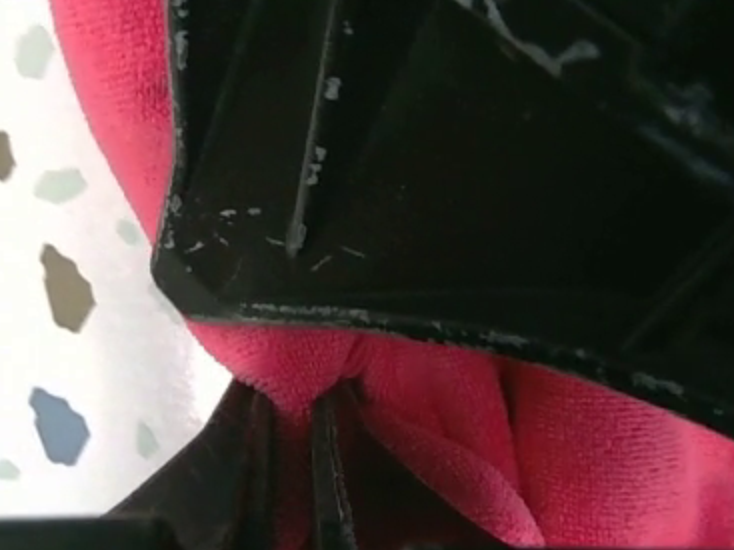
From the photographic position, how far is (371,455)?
100 millimetres

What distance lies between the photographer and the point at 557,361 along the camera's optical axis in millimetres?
71

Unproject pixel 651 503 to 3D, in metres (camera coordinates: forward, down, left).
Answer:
(0.145, 0.041, -0.051)

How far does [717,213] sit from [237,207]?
0.199 feet

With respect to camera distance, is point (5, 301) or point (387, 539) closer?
point (387, 539)

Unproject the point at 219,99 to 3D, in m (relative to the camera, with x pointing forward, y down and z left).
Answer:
(0.098, -0.022, 0.019)

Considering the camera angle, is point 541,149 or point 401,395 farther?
point 401,395

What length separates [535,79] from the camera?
7.1cm

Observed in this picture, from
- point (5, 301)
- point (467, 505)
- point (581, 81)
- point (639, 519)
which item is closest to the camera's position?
point (581, 81)

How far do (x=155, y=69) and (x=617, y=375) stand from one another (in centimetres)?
7.7

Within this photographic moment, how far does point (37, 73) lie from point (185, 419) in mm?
79

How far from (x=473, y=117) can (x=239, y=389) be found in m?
0.068

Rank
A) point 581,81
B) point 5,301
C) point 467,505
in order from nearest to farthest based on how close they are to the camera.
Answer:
1. point 581,81
2. point 467,505
3. point 5,301

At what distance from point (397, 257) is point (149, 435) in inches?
4.08

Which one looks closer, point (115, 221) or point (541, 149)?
point (541, 149)

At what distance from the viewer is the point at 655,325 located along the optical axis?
0.220 ft

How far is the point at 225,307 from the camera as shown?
4.40 inches

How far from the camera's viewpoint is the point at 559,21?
55mm

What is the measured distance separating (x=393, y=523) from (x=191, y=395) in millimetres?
98

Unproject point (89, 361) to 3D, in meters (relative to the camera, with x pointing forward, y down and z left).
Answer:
(0.168, 0.019, 0.061)

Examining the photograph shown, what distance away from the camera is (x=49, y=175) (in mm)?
161

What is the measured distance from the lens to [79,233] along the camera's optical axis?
0.163 metres

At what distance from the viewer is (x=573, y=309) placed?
73 mm
